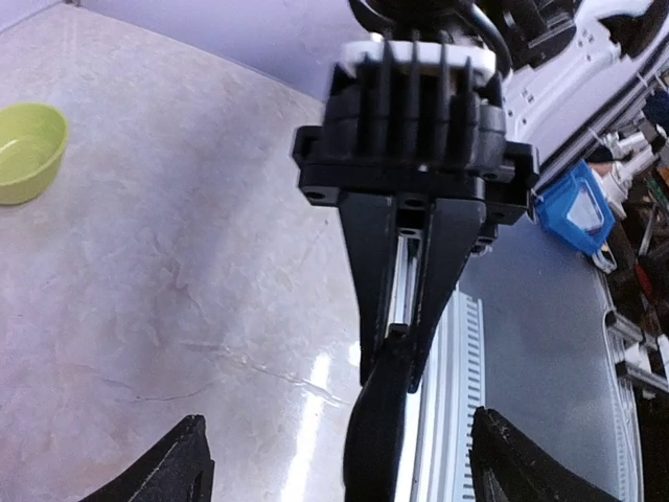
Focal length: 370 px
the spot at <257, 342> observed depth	30.0 centimetres.
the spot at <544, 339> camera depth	47.3 centimetres.
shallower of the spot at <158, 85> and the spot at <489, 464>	The spot at <489, 464>.
